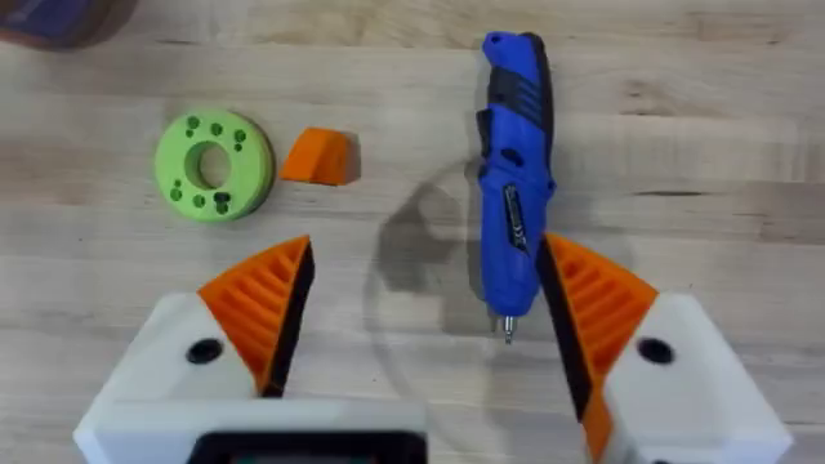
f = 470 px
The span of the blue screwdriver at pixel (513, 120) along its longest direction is 0.200 m.
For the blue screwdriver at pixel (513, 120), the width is 0.053 m.
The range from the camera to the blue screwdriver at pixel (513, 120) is 0.331 m.
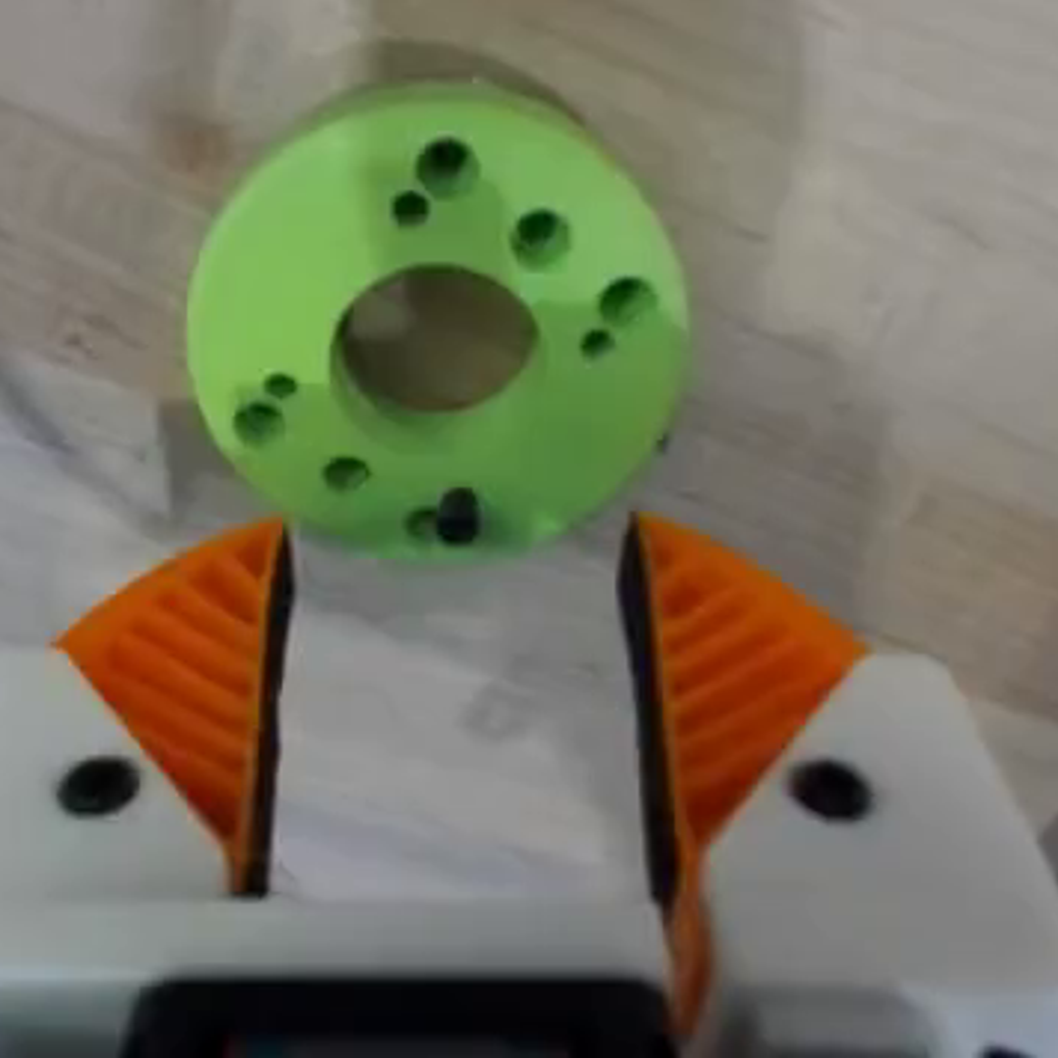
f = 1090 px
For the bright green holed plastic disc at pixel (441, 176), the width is 0.087 m.
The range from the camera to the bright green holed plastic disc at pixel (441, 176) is 0.178 m.
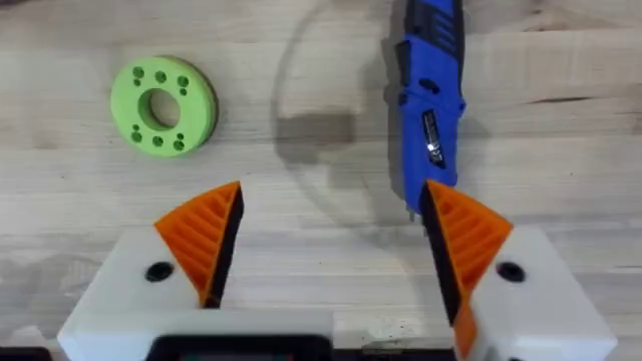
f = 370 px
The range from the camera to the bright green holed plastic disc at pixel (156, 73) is 0.314 m.
